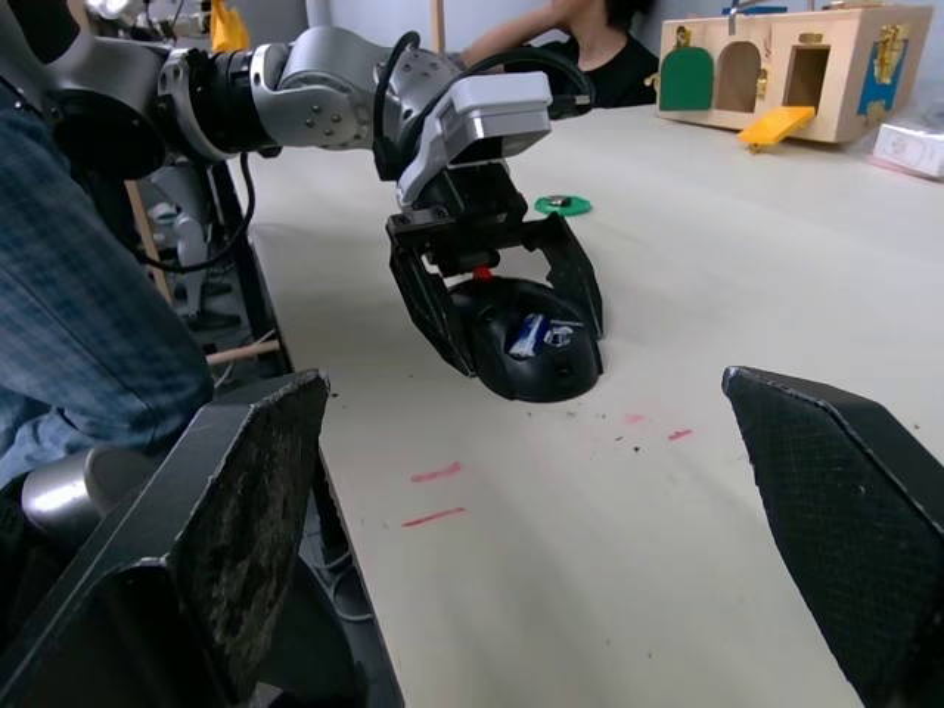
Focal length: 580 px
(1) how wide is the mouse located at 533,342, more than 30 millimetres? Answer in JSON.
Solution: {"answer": true}
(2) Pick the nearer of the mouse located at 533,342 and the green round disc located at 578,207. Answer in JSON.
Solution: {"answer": "mouse"}
